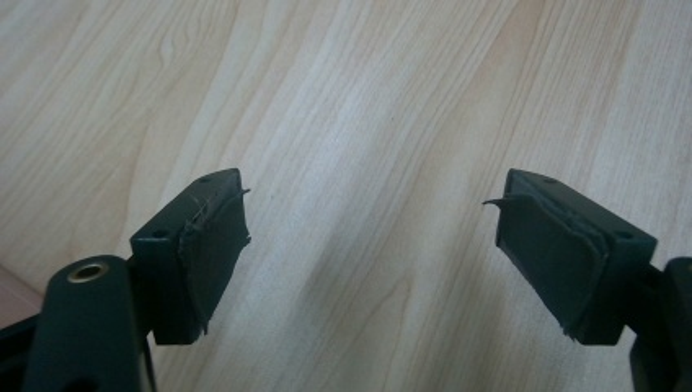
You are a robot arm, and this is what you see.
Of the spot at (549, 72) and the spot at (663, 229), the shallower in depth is the spot at (663, 229).
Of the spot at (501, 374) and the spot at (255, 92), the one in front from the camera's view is the spot at (501, 374).
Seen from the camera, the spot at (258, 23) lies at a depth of 17.6 cm.
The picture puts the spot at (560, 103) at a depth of 13.2 cm.
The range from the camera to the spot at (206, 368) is 12.0 cm.
